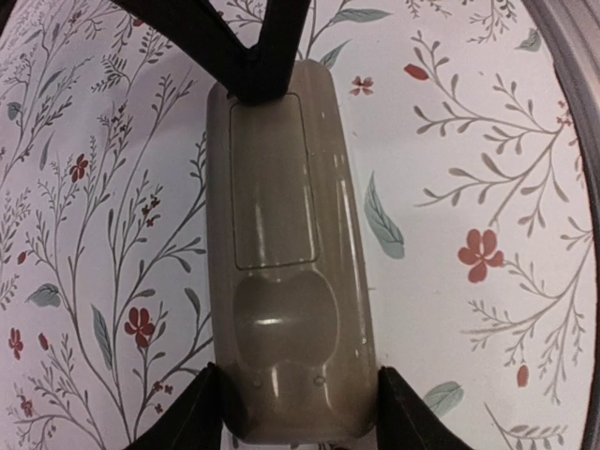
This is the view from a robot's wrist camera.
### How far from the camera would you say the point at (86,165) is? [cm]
13.6 cm from the camera.

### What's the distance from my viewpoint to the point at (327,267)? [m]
Roughly 0.088 m from the viewpoint.

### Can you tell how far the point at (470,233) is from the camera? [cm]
I'd estimate 10.3 cm.

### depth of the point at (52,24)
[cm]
It's 18.9 cm away.

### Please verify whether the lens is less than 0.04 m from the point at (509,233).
No.

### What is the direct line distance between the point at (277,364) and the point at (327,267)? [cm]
I'd say 3.0 cm.

